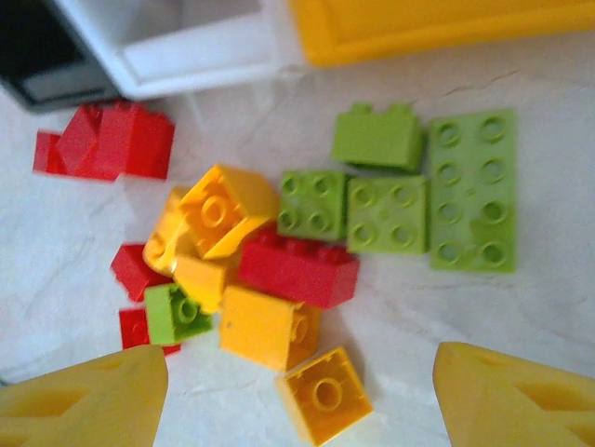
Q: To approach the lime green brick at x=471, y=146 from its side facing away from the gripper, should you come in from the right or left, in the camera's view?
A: Right
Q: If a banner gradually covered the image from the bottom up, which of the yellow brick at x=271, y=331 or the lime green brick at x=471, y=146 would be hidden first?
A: The yellow brick
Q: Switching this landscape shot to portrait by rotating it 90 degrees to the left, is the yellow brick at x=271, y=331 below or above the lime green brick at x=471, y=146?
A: Below
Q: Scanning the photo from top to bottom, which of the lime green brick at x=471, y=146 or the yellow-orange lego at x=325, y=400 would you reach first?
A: The lime green brick
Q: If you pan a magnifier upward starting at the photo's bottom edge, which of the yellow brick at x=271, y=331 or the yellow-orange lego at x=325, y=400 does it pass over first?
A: The yellow-orange lego
